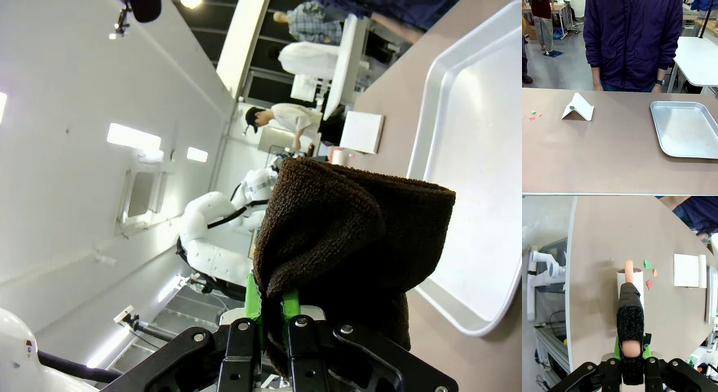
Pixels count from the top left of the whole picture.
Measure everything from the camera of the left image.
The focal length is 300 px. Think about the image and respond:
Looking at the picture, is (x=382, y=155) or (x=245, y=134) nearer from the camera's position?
(x=382, y=155)

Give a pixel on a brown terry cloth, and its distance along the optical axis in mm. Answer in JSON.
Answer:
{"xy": [352, 236], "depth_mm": 113}

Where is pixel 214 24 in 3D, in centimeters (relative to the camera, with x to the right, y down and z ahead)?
(-83.9, -322.3, 478.8)

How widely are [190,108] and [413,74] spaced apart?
3.782 m

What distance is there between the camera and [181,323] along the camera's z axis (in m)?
4.419

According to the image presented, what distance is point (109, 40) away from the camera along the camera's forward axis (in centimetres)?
194.3

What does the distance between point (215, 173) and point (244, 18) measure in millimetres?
3013

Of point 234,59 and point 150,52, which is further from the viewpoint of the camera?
point 234,59

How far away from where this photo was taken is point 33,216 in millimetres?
1650

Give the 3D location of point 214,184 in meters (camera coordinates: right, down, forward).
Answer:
(-0.883, -0.326, 5.724)

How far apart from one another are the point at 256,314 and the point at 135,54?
2.887m

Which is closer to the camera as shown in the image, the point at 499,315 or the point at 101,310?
the point at 499,315

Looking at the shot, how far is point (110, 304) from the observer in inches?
115.78

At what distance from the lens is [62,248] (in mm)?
2026

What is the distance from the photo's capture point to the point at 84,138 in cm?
204.5

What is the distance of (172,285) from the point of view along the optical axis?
496.0 cm

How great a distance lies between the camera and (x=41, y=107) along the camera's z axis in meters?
1.505

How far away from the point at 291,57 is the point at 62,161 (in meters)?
2.727
